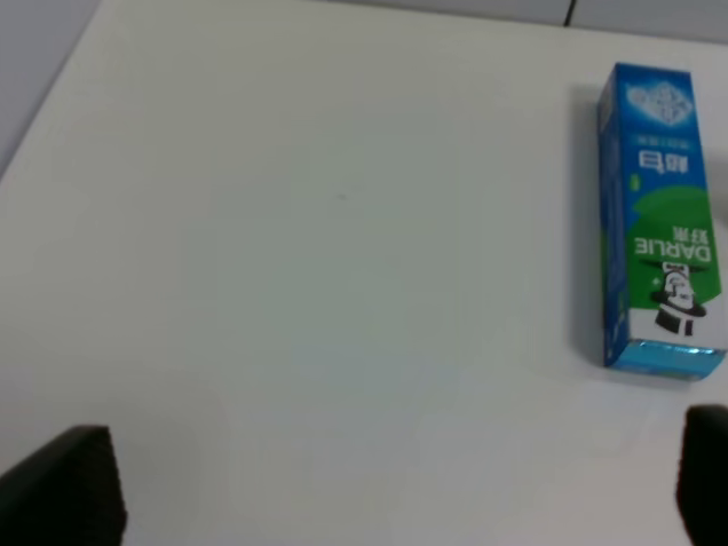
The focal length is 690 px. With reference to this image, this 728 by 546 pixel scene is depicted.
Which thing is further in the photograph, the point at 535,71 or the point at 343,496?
the point at 535,71

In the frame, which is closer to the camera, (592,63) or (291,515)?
(291,515)

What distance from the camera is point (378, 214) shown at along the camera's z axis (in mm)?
470

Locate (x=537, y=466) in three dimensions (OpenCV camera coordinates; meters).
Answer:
(0.095, 0.106, 0.381)

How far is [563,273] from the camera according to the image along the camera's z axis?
0.458 m

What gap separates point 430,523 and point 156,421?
0.158 metres

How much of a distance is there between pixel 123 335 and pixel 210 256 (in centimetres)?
7.2

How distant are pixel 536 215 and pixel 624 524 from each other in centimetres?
20.7

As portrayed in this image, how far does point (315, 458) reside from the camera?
14.85 inches

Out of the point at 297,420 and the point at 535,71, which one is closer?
the point at 297,420

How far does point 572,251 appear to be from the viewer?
1.532 ft

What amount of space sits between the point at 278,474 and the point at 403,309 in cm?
12.5

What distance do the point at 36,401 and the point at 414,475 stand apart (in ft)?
0.694

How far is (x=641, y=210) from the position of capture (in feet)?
1.417

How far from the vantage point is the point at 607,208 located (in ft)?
1.530

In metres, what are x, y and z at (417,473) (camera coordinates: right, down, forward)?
(0.029, 0.108, 0.375)

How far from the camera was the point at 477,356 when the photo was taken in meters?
0.416

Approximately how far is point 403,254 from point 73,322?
0.673ft

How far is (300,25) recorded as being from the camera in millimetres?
576

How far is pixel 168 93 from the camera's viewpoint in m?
0.524

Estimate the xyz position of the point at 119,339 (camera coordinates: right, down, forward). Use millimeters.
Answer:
(-143, 39, 410)
